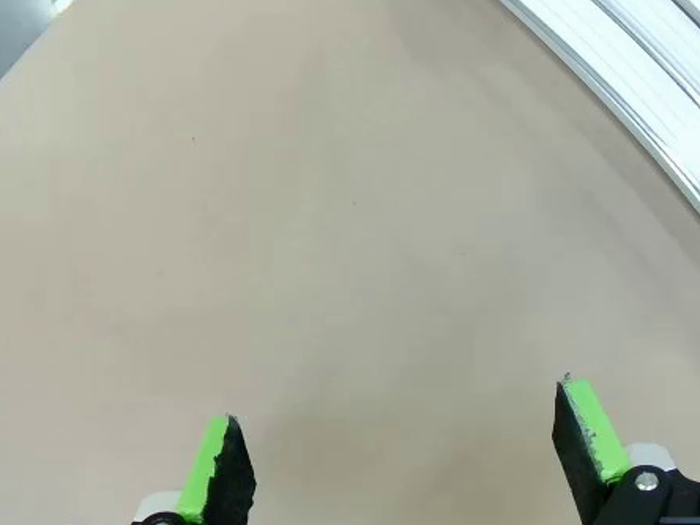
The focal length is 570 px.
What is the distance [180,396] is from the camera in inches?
10.47

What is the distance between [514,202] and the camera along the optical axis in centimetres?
24.1

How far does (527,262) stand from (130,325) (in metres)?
0.194

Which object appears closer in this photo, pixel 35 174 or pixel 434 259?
pixel 434 259

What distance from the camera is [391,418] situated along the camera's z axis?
245 millimetres

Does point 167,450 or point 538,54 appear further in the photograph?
point 167,450

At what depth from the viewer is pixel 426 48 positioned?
25.5 cm

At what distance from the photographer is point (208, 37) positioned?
10.99 inches

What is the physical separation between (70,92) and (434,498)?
0.957ft

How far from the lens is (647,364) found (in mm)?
223

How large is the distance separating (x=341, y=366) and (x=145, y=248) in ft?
0.378

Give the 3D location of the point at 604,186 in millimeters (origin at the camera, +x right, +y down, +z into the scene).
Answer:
(112, -33, 233)

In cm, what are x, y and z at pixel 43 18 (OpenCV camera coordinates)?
(-90.6, -71.4, 140.8)

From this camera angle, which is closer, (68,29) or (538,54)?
(538,54)

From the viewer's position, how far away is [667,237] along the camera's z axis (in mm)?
225

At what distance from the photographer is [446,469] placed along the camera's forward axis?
9.36 inches

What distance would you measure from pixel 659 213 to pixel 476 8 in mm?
128

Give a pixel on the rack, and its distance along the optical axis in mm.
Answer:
(603, 35), 232 mm
